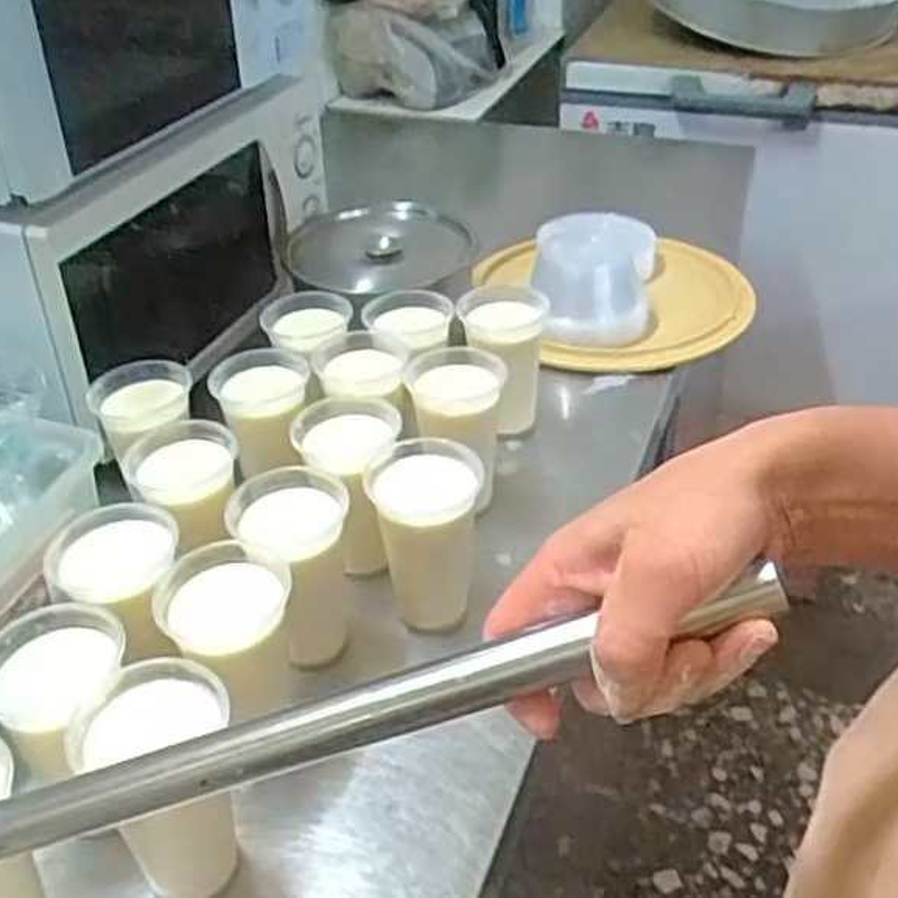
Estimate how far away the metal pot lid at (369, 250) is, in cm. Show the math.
Edge pixels: (285, 261), (472, 237)
Real span ≈ 21.7 cm
Apparent span = √((472 − 285)² + (261 − 237)²) = 189 px
Focal length ≈ 960 px
Depth = focal length × real span ÷ apparent span = 960 × 21.7 ÷ 189 = 110.2 cm
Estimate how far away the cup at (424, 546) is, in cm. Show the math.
Edge pixels: (438, 438), (413, 631)
Real span ≈ 15.0 cm
Apparent span = √((438 − 413)² + (631 − 438)²) = 195 px
Depth = focal length × real span ÷ apparent span = 960 × 15.0 ÷ 195 = 73.8 cm
